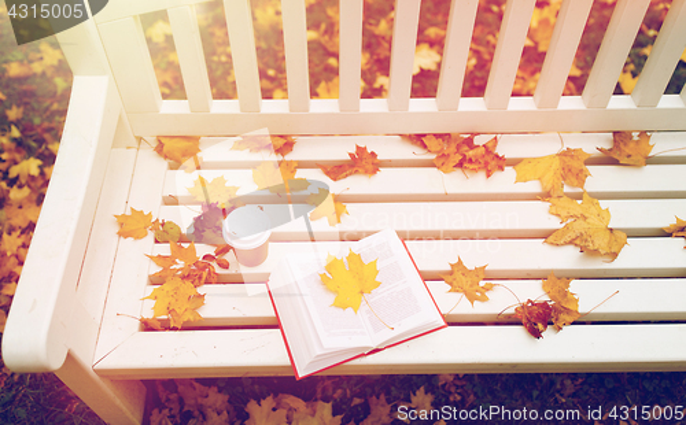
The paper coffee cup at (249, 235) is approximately 84 millimetres in width.
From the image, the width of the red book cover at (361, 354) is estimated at 261 millimetres.
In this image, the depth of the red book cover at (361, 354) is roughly 924 millimetres.
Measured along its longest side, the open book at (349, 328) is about 262 millimetres.
